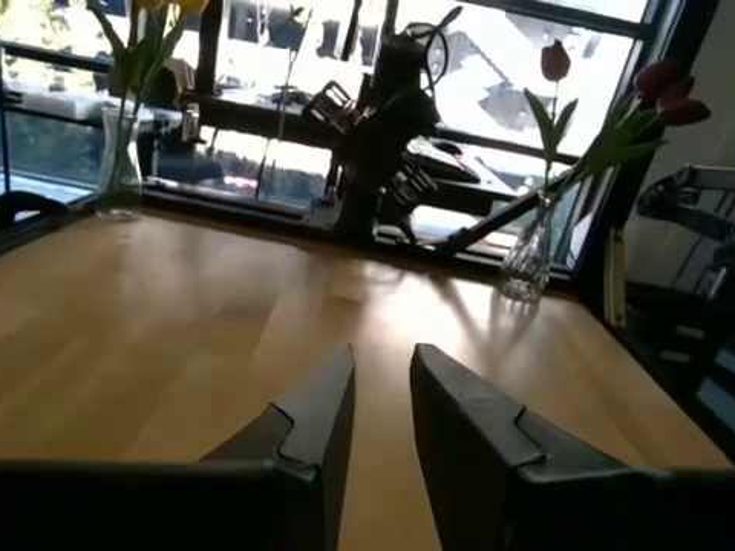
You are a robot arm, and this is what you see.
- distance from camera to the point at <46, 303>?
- Around 42.9 cm.
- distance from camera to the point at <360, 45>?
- Around 106.6 cm.
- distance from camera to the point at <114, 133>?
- Around 64.5 cm.
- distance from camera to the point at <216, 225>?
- Around 72.2 cm.
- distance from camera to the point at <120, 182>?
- Around 67.6 cm.
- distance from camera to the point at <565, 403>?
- Around 47.9 cm.
